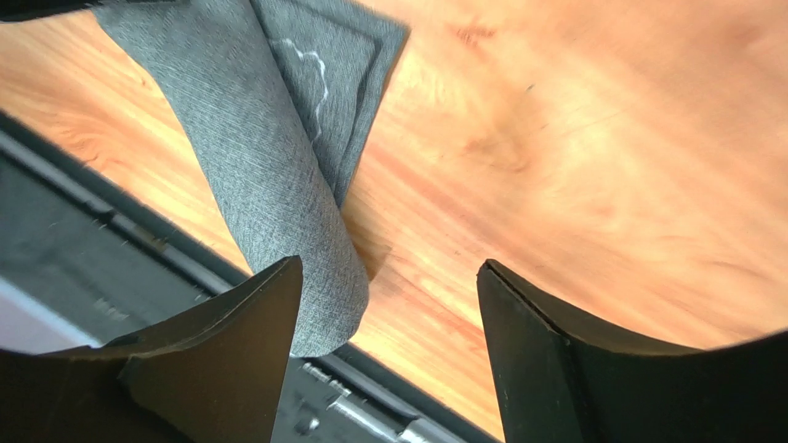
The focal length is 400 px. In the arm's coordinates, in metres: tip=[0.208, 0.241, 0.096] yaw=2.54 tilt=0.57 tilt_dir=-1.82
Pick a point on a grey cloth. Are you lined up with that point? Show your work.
Grey cloth: pixel (277, 160)
Going straight down, the gripper lands at: (421, 200)
Offset right in the image ≈ -0.068 m
Offset up in the image ≈ 0.028 m
Image right, in the arm's axes = (cos(yaw), sin(yaw)) = (cos(2.54), sin(2.54)) = (-0.824, 0.566)
Image up, in the arm's axes = (-sin(yaw), cos(yaw)) = (-0.566, -0.824)
Move = offset right × image right + offset up × image up = -0.068 × (-0.824, 0.566) + 0.028 × (-0.566, -0.824) = (0.040, -0.062) m
Goal = tip + move = (0.208, 0.241) + (0.040, -0.062) = (0.248, 0.179) m
Length of the move = √(0.040² + (-0.062)²) = 0.074 m
Lined up (within 0.02 m)? 0.074 ≥ 0.02, so no
